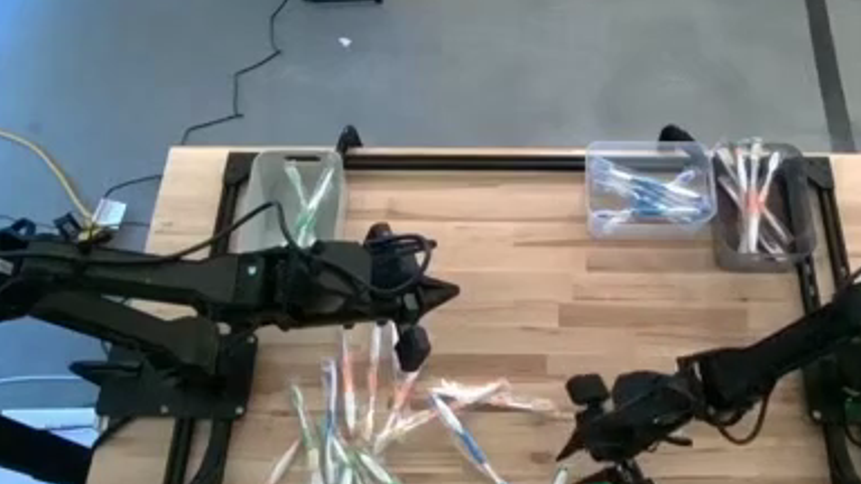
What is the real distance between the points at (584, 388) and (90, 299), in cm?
58.9
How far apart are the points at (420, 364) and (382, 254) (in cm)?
13.2
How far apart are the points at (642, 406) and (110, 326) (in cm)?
61.1
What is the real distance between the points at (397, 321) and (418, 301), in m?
0.03
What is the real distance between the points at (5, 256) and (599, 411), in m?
0.68
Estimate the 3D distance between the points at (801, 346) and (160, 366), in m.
0.76
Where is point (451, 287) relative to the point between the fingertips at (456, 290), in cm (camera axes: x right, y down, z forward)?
-0.5, -0.3, -1.2
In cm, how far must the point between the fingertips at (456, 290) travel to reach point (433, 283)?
3.7
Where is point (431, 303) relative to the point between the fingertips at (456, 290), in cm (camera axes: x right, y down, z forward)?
-2.8, 1.6, -2.2
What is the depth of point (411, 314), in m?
0.83
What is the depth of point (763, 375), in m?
0.78
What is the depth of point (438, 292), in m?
0.86
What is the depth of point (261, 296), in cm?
74.0
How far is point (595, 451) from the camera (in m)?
0.84
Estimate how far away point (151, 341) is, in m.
0.86
